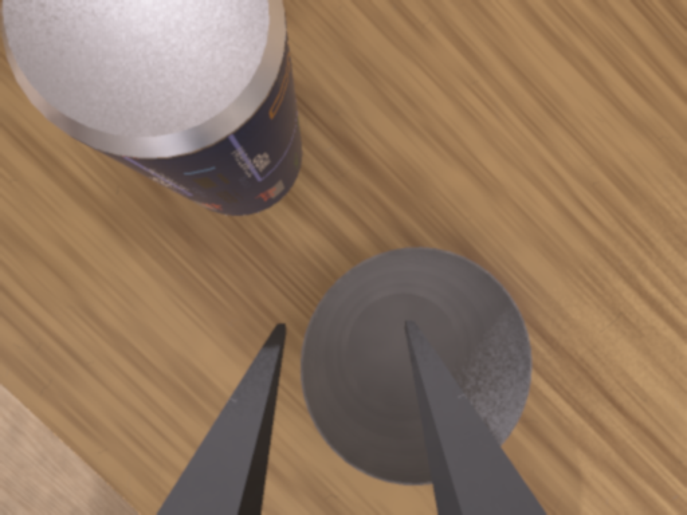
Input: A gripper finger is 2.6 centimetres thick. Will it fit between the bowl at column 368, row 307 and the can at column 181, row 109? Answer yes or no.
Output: yes
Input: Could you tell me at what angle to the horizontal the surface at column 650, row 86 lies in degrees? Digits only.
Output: 0
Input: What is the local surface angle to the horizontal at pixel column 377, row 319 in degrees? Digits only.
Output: 0
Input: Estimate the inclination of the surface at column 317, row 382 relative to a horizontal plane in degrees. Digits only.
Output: 55
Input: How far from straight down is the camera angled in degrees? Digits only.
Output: 5
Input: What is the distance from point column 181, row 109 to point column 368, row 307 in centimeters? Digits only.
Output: 13.8
